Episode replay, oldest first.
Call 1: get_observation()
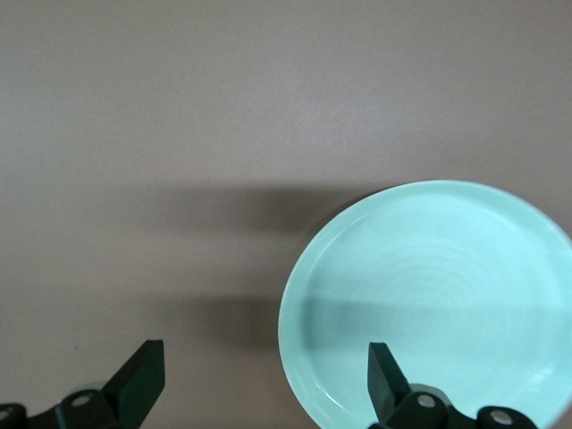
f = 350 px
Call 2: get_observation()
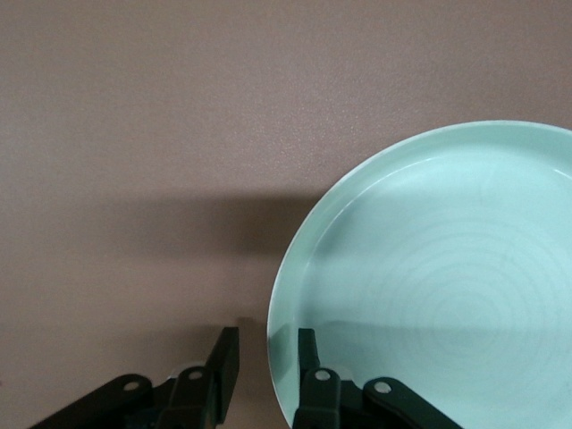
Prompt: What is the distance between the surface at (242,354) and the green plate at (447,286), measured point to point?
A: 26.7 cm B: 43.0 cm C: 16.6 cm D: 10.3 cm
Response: D

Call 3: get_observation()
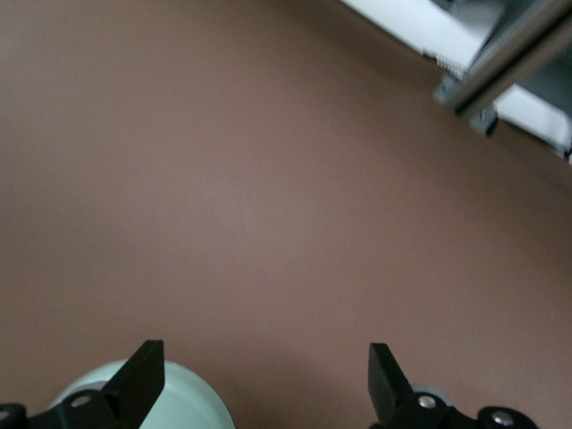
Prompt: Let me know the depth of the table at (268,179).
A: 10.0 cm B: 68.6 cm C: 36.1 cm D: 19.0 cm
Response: C

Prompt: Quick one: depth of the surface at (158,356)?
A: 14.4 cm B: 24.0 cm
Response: A

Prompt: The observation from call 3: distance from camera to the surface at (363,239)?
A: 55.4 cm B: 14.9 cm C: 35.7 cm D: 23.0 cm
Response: C

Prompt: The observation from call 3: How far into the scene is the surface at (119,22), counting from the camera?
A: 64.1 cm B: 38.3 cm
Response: B

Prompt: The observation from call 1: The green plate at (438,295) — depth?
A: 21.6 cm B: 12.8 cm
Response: A

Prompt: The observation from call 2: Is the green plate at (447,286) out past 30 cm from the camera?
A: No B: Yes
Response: A

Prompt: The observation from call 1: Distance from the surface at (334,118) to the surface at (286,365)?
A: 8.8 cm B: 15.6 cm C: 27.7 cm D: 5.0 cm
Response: B

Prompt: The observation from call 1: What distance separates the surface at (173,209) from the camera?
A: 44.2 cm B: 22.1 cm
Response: B

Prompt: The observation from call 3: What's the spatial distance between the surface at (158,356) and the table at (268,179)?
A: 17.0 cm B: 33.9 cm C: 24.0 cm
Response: C

